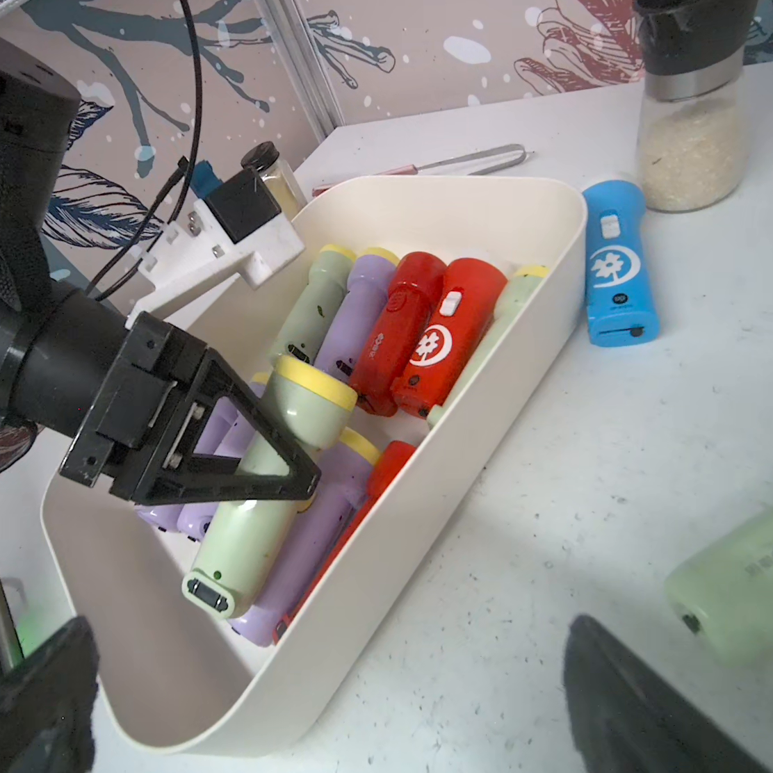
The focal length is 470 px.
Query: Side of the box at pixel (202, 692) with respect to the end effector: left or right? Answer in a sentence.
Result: In the photo, the box at pixel (202, 692) is found to the left of the gripper.
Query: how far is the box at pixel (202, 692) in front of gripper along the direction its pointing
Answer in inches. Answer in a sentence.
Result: The gripper's remaining advance to be level with the box at pixel (202, 692) is 3.6 inches.
